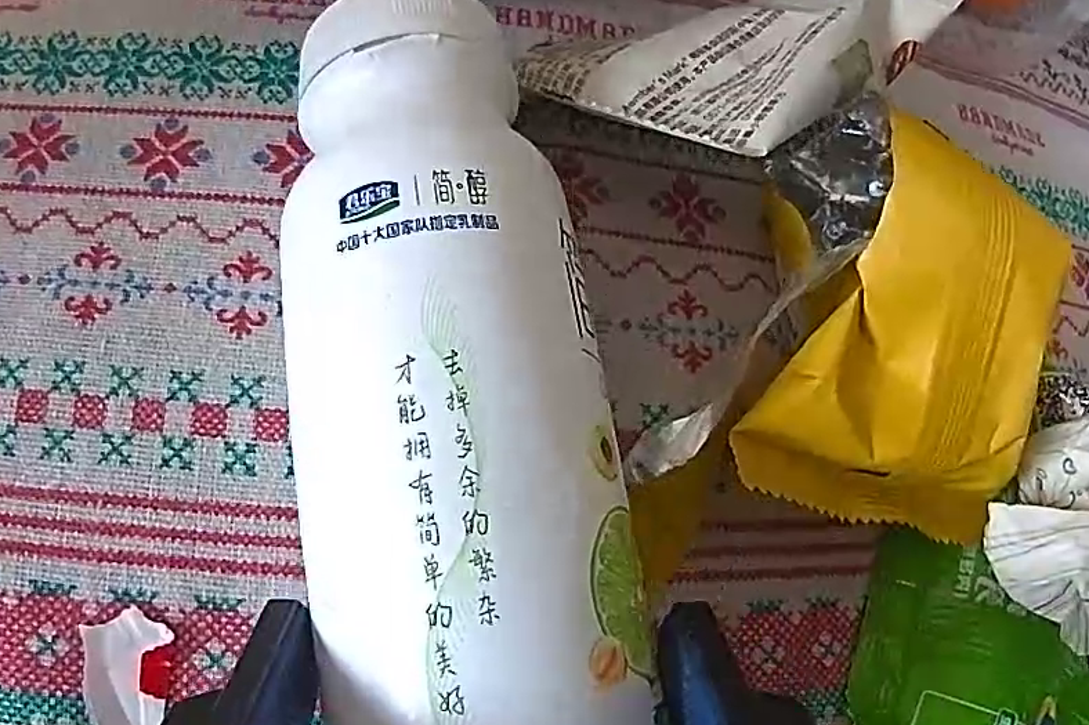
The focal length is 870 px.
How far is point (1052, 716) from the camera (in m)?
0.15
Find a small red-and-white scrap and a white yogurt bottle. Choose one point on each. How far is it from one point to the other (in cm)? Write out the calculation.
Small red-and-white scrap: at (126, 671), depth ≈ 13.3 cm
White yogurt bottle: at (460, 467), depth ≈ 9.9 cm
Gap in the image plane ≈ 6.9 cm
Depth gap = 13.3 - 9.9 = 3.4 cm
Straight-line distance = √(gap in the image plane² + depth gap²) = √(6.9² + 3.4²) = 7.7 cm
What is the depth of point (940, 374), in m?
0.14
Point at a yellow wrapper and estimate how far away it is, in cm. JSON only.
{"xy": [922, 330], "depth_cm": 14.1}
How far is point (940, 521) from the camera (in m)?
0.15
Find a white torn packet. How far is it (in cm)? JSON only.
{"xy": [740, 69], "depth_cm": 15.3}
